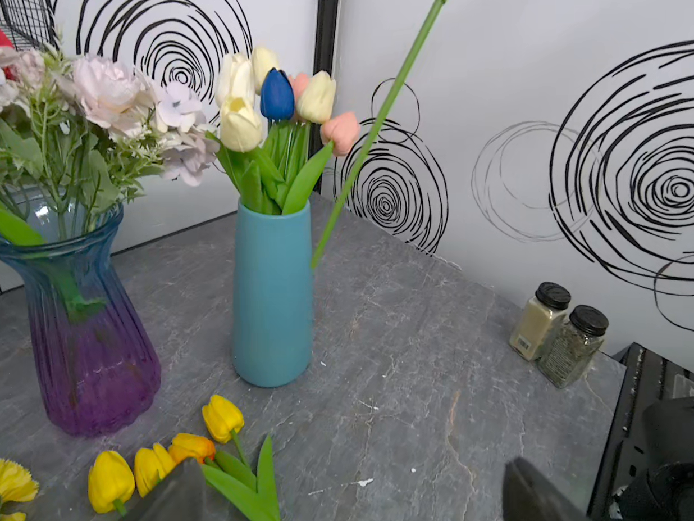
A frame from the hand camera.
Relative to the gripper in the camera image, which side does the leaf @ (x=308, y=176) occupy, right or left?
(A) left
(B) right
(A)
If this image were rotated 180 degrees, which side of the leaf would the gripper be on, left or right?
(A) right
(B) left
(B)
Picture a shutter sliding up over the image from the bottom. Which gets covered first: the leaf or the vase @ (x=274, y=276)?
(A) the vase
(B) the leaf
(A)
